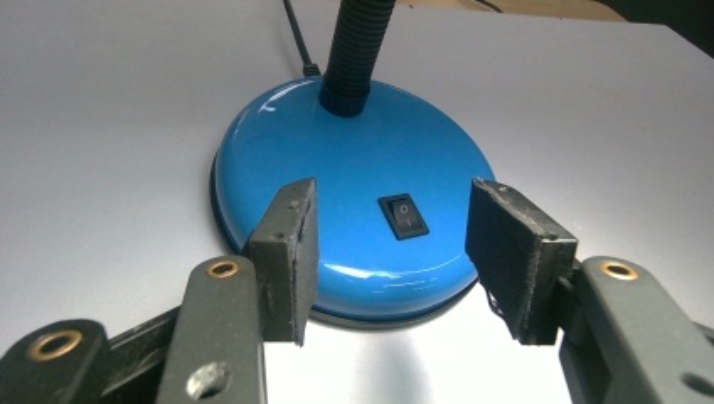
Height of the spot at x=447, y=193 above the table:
2.5 cm
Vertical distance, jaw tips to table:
5.4 cm
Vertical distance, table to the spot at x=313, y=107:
2.5 cm
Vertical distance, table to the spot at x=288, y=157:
2.4 cm
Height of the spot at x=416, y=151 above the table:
2.5 cm
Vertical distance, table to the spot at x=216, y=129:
0.0 cm
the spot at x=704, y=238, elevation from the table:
0.0 cm
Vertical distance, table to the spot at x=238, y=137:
2.4 cm
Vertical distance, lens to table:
14.2 cm
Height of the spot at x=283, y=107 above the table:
2.5 cm
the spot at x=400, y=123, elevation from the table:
2.5 cm
